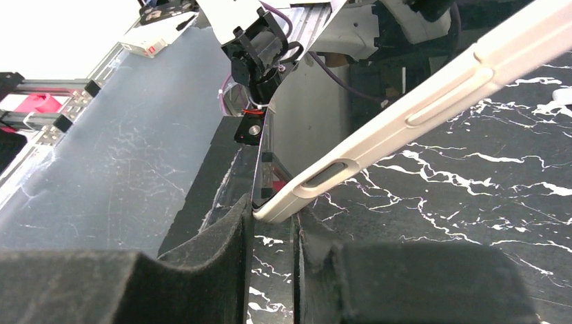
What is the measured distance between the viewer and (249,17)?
0.40m

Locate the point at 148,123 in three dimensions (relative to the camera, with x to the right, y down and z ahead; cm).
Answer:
(-27.1, -7.7, 58.9)

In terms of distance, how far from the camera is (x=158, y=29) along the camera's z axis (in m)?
0.76

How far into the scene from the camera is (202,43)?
70.6 cm

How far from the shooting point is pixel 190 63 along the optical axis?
671 mm

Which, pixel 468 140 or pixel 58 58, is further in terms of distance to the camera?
pixel 58 58

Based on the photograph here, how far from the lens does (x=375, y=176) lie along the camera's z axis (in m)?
0.40

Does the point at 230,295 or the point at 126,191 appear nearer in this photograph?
the point at 230,295

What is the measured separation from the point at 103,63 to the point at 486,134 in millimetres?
866

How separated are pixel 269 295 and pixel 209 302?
0.31m

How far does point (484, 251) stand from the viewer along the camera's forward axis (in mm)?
33

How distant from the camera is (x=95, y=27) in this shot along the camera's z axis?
924 millimetres

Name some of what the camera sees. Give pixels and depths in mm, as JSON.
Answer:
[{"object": "case", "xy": [423, 93], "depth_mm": 61}]

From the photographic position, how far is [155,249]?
41.8cm

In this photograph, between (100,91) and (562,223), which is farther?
(100,91)

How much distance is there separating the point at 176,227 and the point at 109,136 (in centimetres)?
29.4

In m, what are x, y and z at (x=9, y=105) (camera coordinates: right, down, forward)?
(-0.691, -0.142, 0.748)
